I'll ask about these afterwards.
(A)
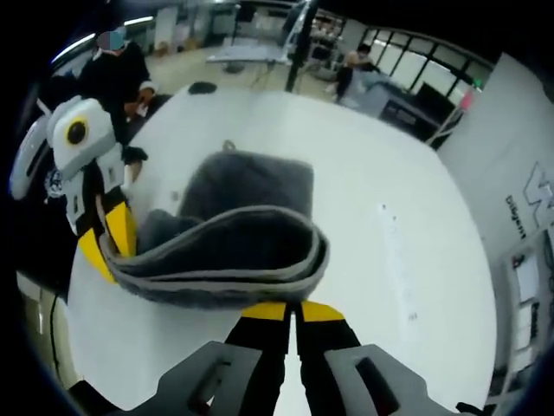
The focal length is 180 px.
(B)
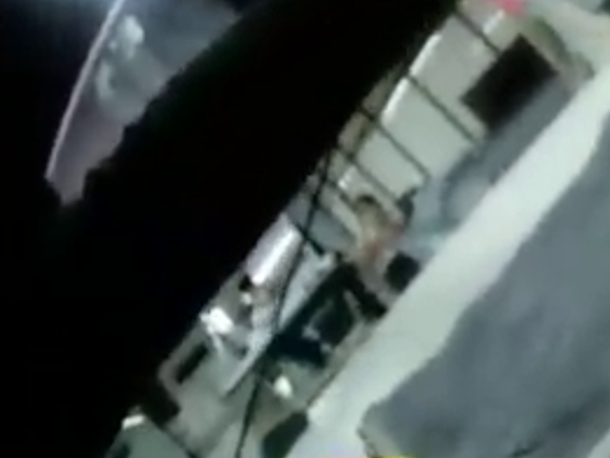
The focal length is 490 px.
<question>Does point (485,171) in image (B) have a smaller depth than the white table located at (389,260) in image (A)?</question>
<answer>No.</answer>
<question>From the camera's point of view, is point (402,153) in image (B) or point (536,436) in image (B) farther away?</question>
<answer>Point (402,153) in image (B).</answer>
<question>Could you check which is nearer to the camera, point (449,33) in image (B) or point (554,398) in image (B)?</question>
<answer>Point (554,398) in image (B).</answer>
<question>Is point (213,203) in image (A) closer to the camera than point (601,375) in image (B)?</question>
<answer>No.</answer>
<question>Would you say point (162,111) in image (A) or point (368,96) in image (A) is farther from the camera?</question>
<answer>Point (368,96) in image (A).</answer>
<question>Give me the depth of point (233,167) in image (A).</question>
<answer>27.9 centimetres.</answer>
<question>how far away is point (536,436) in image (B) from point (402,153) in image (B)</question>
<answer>560.1 centimetres.</answer>
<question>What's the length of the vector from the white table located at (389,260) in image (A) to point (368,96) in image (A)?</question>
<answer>227.3 centimetres.</answer>
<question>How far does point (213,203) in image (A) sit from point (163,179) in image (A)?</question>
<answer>12.5 centimetres.</answer>
